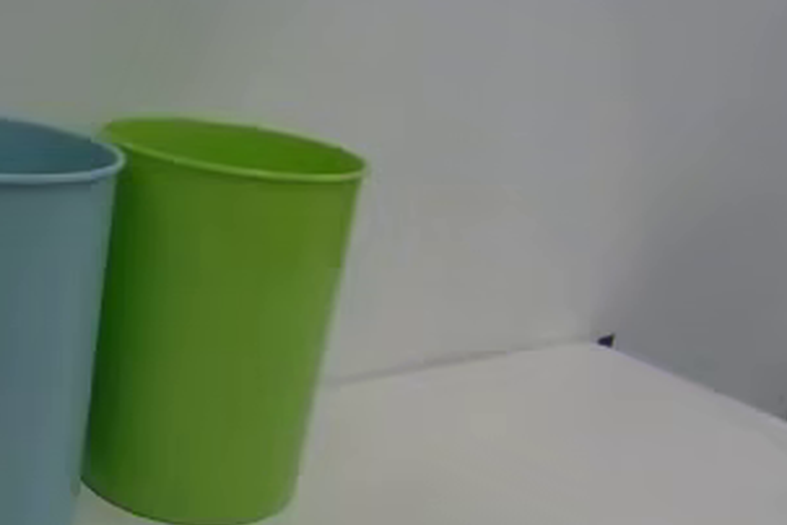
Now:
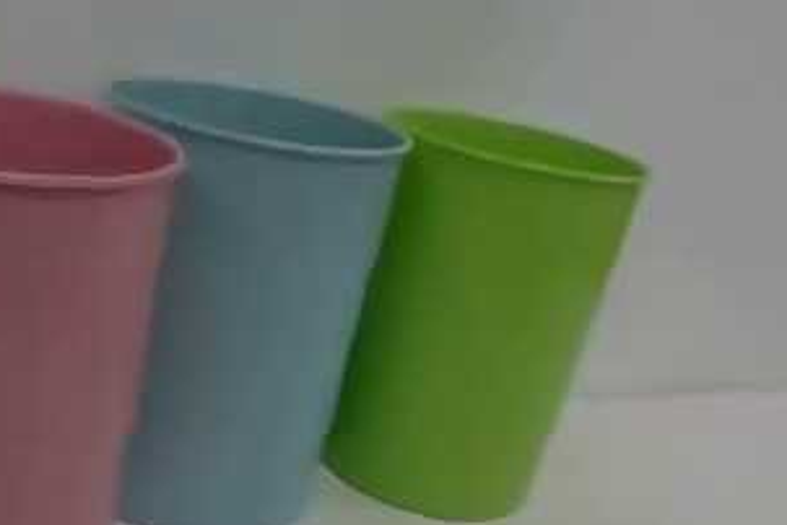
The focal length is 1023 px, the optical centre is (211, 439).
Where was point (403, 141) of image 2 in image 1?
[116, 158]
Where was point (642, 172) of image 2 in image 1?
[361, 166]
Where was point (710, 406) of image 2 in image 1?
[453, 376]
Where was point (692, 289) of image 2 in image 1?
[422, 268]
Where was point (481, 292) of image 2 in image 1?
[215, 301]
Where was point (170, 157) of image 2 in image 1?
out of view
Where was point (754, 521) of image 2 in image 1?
[500, 484]
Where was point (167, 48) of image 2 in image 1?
out of view
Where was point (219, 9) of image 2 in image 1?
out of view
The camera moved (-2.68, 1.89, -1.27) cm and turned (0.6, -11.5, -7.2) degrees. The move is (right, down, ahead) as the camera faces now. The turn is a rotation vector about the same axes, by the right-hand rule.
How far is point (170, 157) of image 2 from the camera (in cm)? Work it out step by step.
Same point in image 1: out of view, so can't triangulate
Depth by eye ≈ 41.3 cm
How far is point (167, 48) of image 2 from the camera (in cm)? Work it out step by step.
Same point in image 1: out of view, so can't triangulate
Depth by eye ≈ 58.2 cm
